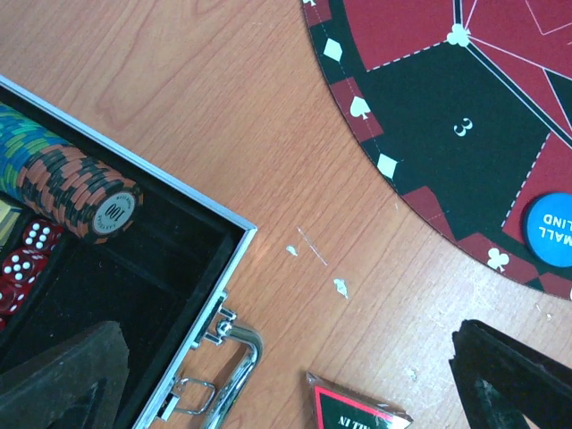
how much do we shift the wrist sideways to center the fingers on the blue marker disc
Report lengths in inches. -> 6.7 inches to the right.
What advance is still needed to bring the fingertips level with the blue marker disc, in inches? -> 5.3 inches.
